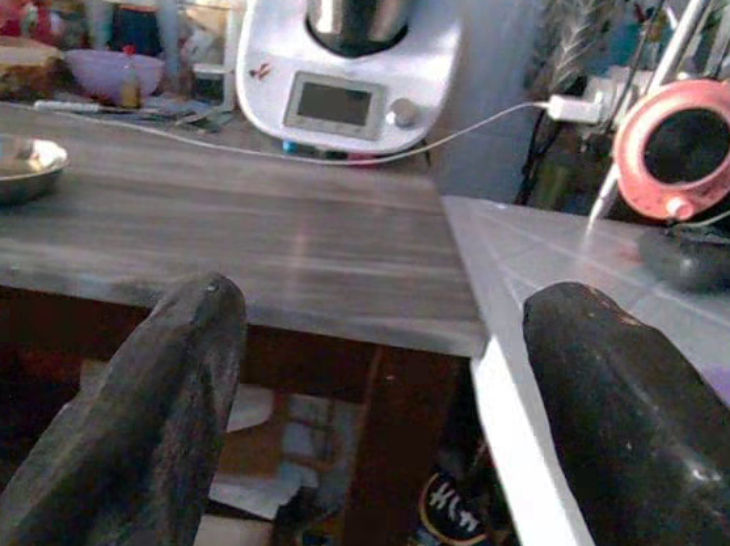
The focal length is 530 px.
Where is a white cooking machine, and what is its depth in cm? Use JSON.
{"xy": [349, 55], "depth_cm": 65.6}
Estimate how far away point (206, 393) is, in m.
0.076
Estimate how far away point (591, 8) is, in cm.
66.8
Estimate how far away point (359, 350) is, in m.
0.328
